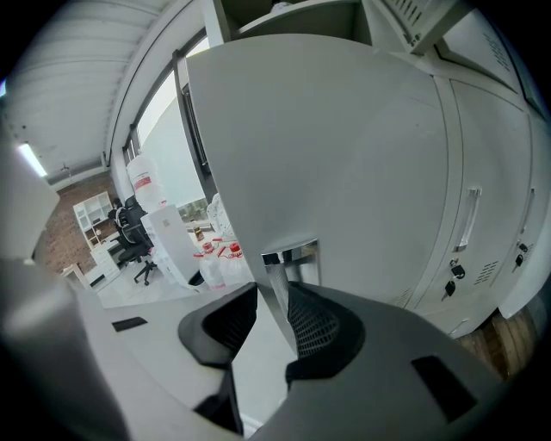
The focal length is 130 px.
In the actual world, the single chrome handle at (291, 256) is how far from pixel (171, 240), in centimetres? About 125.7 centimeters, straight-line.
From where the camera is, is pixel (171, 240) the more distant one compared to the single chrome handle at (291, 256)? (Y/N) Y.
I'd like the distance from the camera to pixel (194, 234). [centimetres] Depth: 136.4 centimeters.
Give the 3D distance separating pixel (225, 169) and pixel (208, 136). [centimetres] That's roughly 2.5 centimeters.
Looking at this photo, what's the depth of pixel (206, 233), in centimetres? Roughly 138.8 centimeters from the viewpoint.
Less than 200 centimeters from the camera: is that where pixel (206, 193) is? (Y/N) Y.
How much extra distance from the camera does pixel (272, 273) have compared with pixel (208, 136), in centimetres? 3.0 centimeters, approximately.
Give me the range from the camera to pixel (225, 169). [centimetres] Pixel (225, 169) sits about 7.9 centimeters away.
